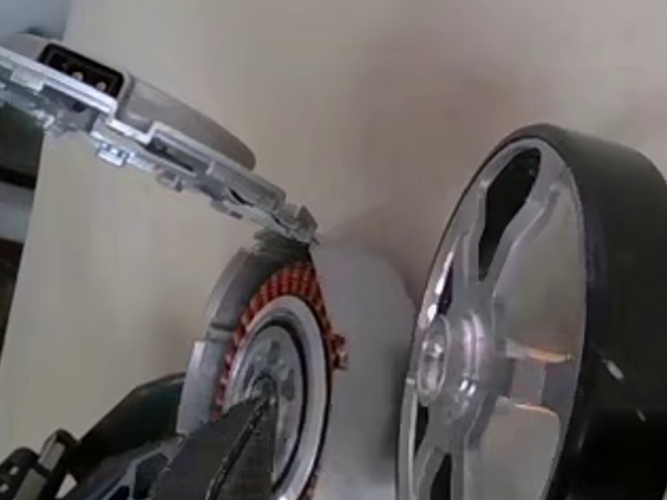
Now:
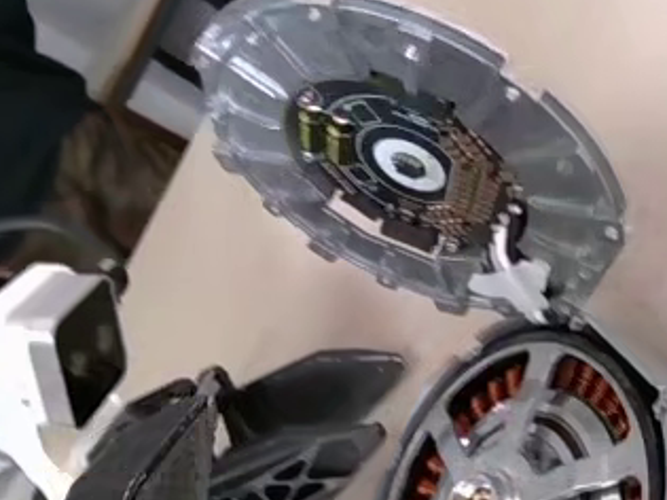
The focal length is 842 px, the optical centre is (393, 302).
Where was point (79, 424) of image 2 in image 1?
out of view
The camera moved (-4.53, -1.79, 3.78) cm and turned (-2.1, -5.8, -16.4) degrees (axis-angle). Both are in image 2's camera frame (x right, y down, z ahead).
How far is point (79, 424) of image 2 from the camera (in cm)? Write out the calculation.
Match in image 1: out of view, so can't triangulate
Depth ≈ 26.2 cm
